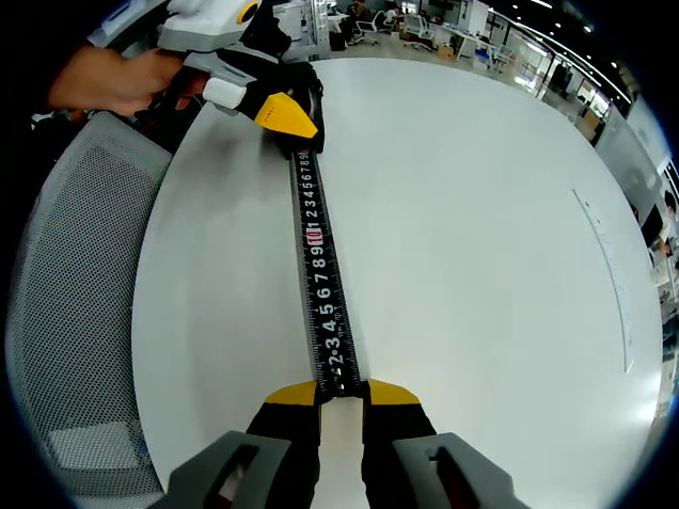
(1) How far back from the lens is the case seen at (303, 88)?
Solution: 6.5in
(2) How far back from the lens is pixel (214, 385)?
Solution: 4.8in
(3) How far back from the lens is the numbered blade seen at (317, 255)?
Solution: 5.4in
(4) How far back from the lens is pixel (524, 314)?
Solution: 5.1in
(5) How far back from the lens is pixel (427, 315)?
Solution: 5.4in
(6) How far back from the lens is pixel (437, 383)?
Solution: 4.6in
